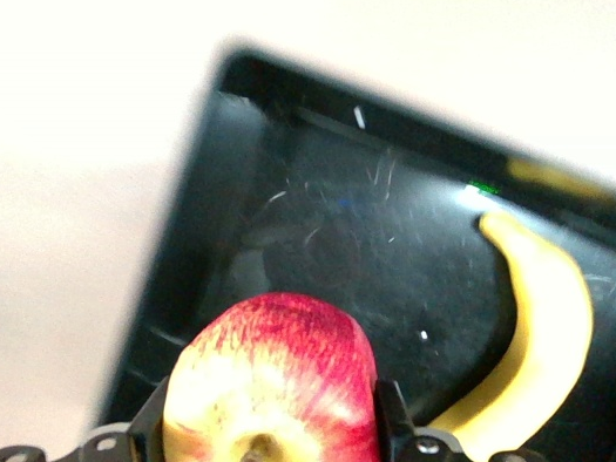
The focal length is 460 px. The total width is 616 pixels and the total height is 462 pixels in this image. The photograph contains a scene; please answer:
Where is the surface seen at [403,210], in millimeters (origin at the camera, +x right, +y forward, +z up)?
(62, 296, 13)

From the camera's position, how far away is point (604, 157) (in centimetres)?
28.2

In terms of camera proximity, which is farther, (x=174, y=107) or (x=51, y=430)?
(x=51, y=430)

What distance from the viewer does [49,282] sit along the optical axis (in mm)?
329

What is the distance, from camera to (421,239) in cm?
29.7

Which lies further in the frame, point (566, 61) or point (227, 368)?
point (566, 61)

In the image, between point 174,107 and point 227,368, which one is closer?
point 227,368

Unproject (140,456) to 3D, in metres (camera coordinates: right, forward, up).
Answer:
(-0.044, 0.117, -0.059)

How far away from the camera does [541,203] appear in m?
0.279

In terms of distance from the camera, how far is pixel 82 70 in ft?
1.021

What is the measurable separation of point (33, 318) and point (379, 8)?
325 mm

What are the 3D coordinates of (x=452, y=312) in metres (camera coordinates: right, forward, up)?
(0.096, 0.299, -0.054)

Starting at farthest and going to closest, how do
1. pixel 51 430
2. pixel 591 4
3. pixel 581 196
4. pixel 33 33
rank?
pixel 51 430 → pixel 33 33 → pixel 591 4 → pixel 581 196

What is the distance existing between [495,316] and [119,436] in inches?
9.85

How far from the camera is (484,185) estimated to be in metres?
0.287

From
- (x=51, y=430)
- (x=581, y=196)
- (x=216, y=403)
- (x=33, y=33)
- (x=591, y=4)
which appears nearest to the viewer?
(x=216, y=403)

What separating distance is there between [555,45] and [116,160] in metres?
0.293

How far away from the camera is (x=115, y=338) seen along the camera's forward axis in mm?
328

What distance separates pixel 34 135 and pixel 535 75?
0.336m

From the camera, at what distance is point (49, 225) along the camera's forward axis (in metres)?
0.325

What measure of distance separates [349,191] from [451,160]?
0.222ft

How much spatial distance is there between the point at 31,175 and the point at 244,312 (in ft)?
0.863

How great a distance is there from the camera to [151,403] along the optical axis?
13.5cm
